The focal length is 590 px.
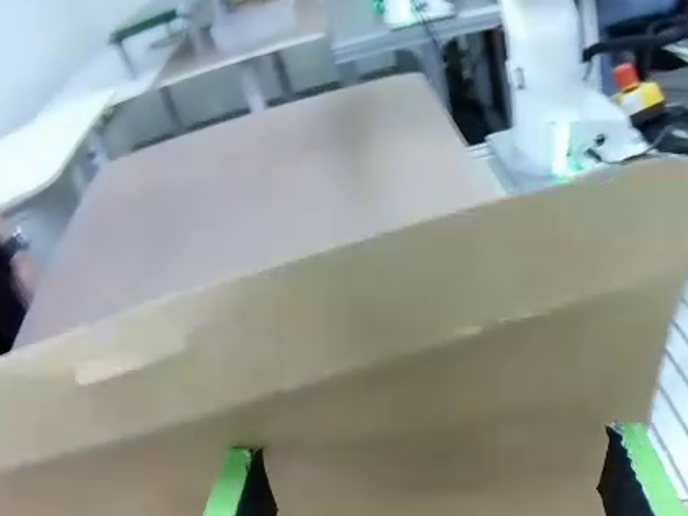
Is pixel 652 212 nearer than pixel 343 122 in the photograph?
Yes

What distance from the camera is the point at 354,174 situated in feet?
2.433

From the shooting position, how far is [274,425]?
0.128m

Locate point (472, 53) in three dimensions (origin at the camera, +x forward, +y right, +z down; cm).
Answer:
(226.0, 50.1, -83.0)

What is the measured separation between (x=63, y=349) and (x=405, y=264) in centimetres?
8.1

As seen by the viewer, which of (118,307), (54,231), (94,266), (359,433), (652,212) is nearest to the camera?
(652,212)

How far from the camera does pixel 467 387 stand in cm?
12.7

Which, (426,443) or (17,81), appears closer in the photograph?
(426,443)

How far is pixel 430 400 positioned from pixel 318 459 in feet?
0.104

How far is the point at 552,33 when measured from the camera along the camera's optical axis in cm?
75.9

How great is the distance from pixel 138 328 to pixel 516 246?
8.1 cm

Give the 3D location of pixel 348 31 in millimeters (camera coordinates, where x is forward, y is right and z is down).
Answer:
(1935, 3, -772)

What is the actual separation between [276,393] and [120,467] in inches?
1.94

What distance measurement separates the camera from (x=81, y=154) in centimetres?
128.0

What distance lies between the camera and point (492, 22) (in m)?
1.784

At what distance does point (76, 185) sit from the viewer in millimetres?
1288

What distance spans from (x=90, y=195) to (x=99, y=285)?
0.300 meters

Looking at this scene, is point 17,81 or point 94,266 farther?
point 17,81

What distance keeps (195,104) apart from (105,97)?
176.8 cm

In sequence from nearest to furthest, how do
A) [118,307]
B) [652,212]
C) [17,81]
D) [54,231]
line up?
[652,212]
[118,307]
[54,231]
[17,81]

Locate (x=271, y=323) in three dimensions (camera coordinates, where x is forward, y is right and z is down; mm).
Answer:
(119, -15, 13)

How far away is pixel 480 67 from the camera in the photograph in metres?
2.279

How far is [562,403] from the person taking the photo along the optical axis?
0.134m
